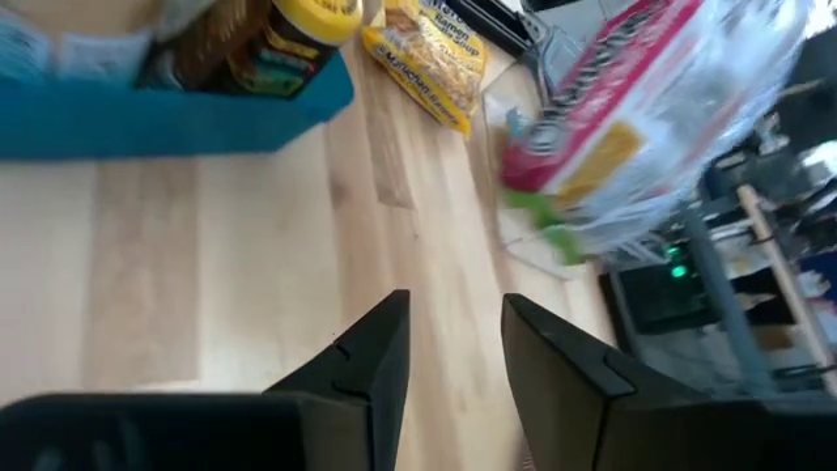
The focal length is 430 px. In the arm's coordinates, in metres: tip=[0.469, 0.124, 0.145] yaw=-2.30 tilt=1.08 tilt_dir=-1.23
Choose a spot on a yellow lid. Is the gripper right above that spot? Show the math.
Yellow lid: at (318, 20)
Going straight down, the gripper lands at: (233, 392)
Offset right in the picture ≈ -0.035 m (as if seen from straight overhead; perspective puts the point's pixel right of the landing spot)
Offset up in the picture ≈ 0.141 m
Picture right, in the arm's axes = (cos(yaw), sin(yaw)) = (cos(-2.30), sin(-2.30)) = (-0.666, -0.746)
Picture up, in the arm's axes = (-sin(yaw), cos(yaw)) = (0.746, -0.666)
Move = offset right * picture right + offset up * picture up = -0.035 * (-0.666, -0.746) + 0.141 * (0.746, -0.666) = (0.128, -0.068) m
Goal = tip + move = (0.469, 0.124) + (0.128, -0.068) = (0.597, 0.056) m
Distance to move = sqrt(0.128^2 + (-0.068)^2) = 0.145 m
Lined up (within 0.02 m)? 0.145 >= 0.02, so no
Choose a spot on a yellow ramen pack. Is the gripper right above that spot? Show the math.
Yellow ramen pack: at (428, 50)
Going straight down, the gripper lands at: (233, 392)
Offset right in the picture ≈ 0.093 m
Offset up in the picture ≈ 0.300 m
Picture right, in the arm's axes = (cos(yaw), sin(yaw)) = (cos(-2.30), sin(-2.30)) = (-0.666, -0.746)
Picture up, in the arm's axes = (-sin(yaw), cos(yaw)) = (0.746, -0.666)
Move = offset right * picture right + offset up * picture up = 0.093 * (-0.666, -0.746) + 0.300 * (0.746, -0.666) = (0.162, -0.269) m
Goal = tip + move = (0.469, 0.124) + (0.162, -0.269) = (0.631, -0.145) m
Distance to move = sqrt(0.162^2 + (-0.269)^2) = 0.314 m
Lined up (within 0.02 m)? 0.314 >= 0.02, so no
